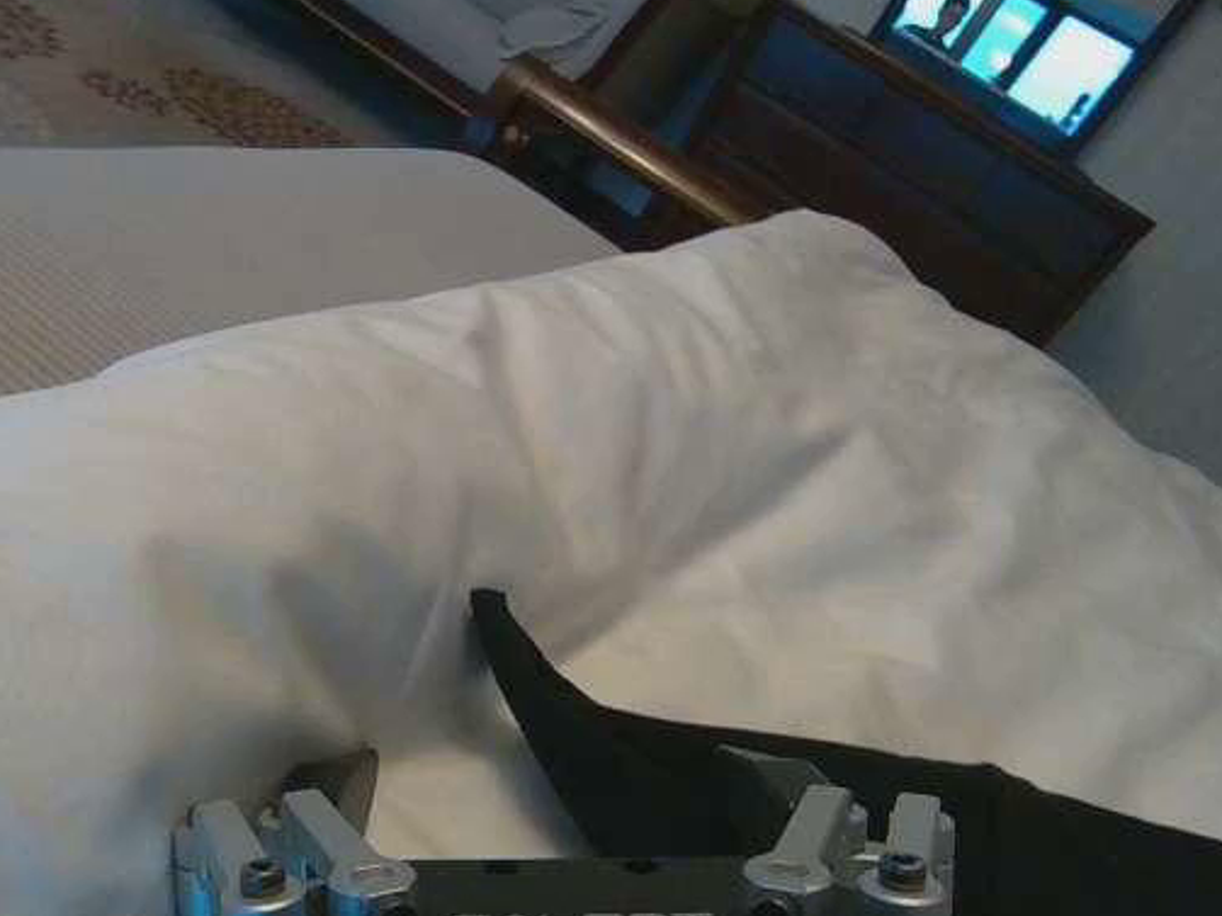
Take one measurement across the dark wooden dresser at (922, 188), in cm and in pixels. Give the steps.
Actual size ≈ 112.8 cm
Endpoints: (724, 73), (1093, 288)
Size in the image = √((1093 - 724)² + (288 - 73)²) = 427 px
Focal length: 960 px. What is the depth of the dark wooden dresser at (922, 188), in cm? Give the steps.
Depth = focal length · actual size / size in the image = 960 · 112.8 / 427 = 253.6 cm
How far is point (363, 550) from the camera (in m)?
0.207
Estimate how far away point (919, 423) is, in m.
0.665
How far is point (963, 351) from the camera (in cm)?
101.1
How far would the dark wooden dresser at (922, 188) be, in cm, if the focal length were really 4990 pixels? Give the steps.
Depth = focal length · actual size / size in the image = 4990 · 112.8 / 427 = 1318.2 cm
